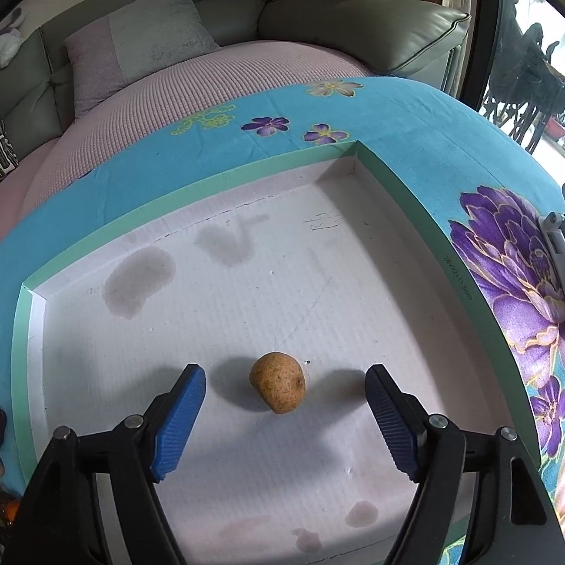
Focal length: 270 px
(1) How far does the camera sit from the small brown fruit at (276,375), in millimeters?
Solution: 108
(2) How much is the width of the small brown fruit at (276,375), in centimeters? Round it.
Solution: 2
